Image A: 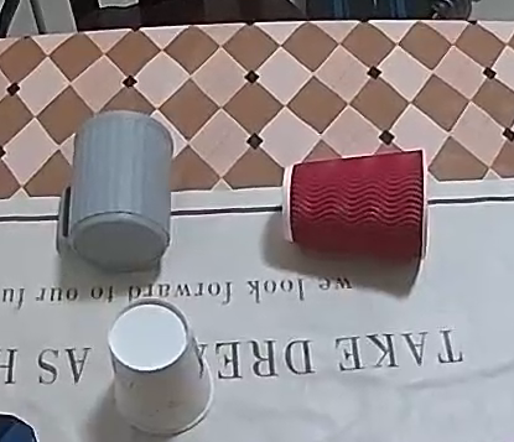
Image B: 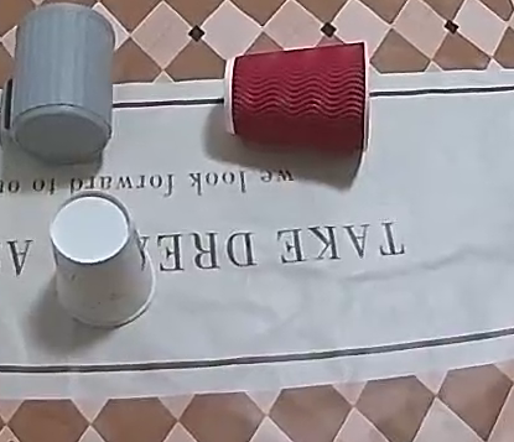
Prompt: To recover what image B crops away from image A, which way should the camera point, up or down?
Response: up

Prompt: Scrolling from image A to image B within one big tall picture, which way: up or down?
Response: down

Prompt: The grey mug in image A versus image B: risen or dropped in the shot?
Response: dropped

